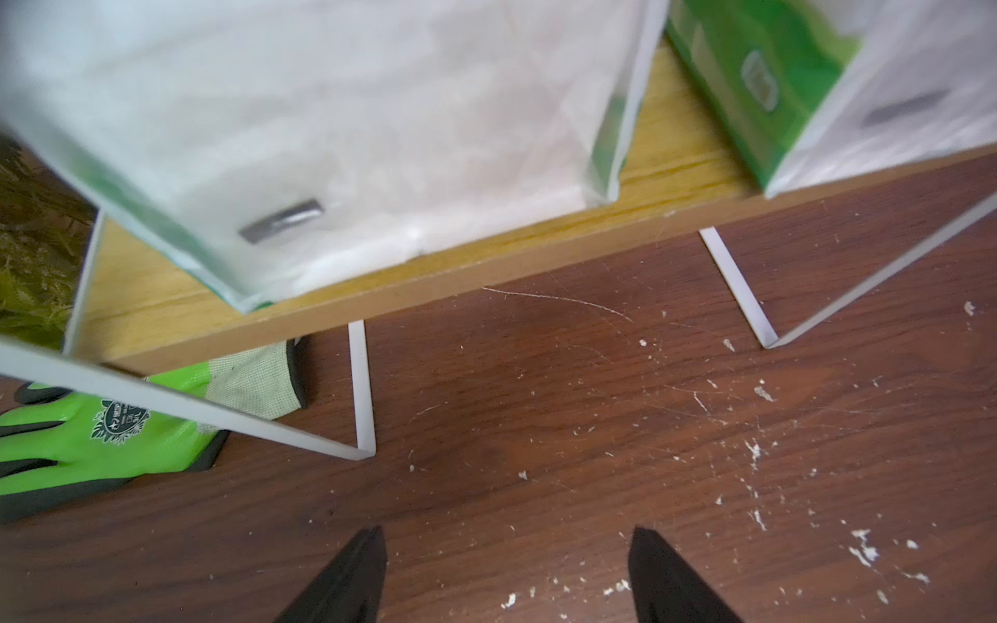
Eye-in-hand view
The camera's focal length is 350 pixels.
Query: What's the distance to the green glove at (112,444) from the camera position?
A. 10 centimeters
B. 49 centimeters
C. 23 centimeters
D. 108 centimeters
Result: C
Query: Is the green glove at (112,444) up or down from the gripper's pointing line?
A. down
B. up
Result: A
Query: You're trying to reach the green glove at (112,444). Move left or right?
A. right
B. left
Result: B
